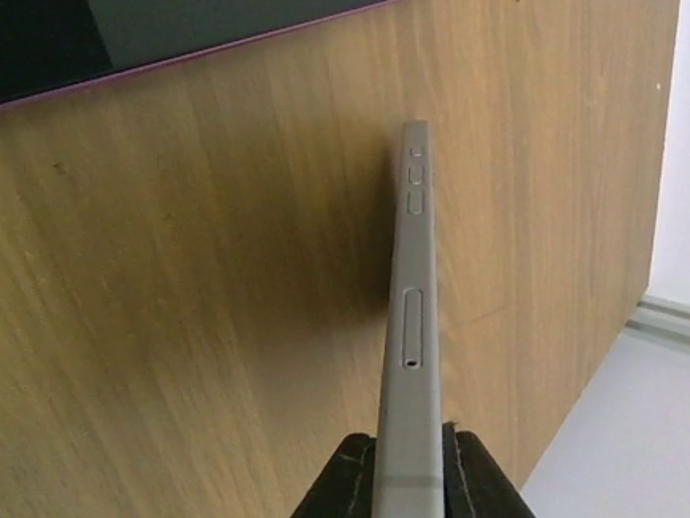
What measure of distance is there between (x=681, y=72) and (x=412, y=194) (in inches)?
15.07

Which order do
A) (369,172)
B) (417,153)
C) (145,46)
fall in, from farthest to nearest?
(369,172) → (417,153) → (145,46)

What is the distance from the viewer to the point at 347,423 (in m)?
0.199

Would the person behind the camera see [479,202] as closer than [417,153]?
No

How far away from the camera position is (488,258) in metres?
0.250

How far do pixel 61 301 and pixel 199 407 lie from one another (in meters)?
0.045

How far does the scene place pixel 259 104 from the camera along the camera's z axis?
14.2cm

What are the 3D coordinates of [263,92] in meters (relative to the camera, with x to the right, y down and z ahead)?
(-0.018, -0.037, 0.142)

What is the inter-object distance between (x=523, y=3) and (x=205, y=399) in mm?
178

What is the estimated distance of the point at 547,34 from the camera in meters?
0.244

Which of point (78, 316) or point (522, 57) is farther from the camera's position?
point (522, 57)

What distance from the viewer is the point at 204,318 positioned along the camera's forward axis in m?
0.145

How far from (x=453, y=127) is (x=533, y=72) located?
62 mm

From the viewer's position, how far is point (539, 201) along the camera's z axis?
277 millimetres

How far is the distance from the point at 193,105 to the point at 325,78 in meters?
0.040

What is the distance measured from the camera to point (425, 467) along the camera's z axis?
3.08 inches

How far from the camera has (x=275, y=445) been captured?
175mm

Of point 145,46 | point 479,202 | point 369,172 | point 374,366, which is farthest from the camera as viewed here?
point 479,202

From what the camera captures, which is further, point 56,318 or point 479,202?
point 479,202

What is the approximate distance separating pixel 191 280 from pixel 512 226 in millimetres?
161

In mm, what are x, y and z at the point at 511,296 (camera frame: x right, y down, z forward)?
(75, 17, 276)

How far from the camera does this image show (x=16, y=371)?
4.54 inches

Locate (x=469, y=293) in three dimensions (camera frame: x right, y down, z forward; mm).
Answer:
(50, 14, 244)
